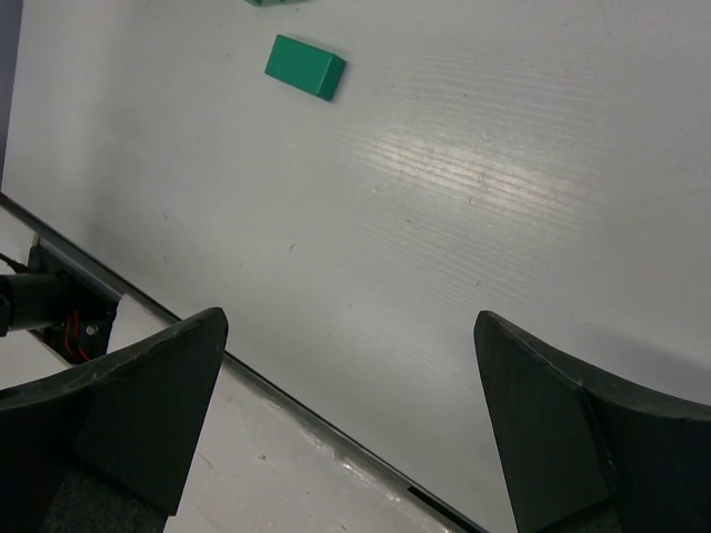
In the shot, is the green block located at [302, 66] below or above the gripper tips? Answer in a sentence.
The green block located at [302, 66] appears above the gripper tips in the shot.

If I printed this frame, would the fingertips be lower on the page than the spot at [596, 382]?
No.

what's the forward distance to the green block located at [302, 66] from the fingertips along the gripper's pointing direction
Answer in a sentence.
The fingertips would draw level with the green block located at [302, 66] after a forward move of 22.1 cm.

